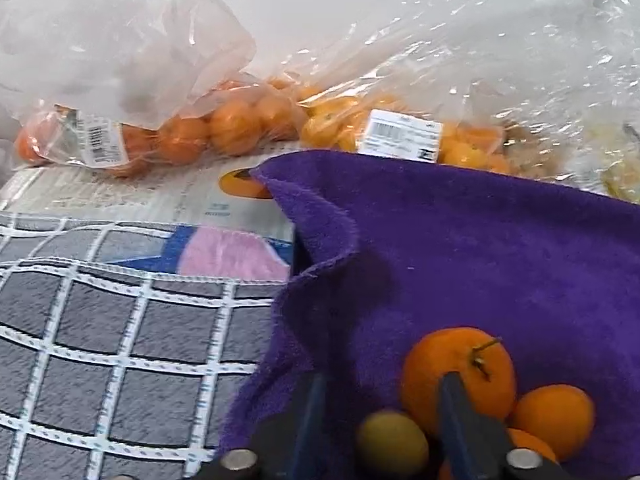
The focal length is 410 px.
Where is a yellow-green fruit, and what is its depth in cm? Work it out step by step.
Position in the image: (392, 444)
Edges: (355, 445), (428, 445)
Size in pixels = 428 - 355 = 73 px
True size: about 2.4 cm
Distance from the camera = focal length * true size / size in pixels = 410 * 2.4 / 73 = 13.5 cm
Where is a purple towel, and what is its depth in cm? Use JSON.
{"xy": [518, 271], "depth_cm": 23.1}
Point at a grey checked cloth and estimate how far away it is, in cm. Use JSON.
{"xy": [56, 337], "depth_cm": 13.9}
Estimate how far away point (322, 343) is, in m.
0.139
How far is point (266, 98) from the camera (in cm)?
29.0
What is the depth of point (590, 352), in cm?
19.6
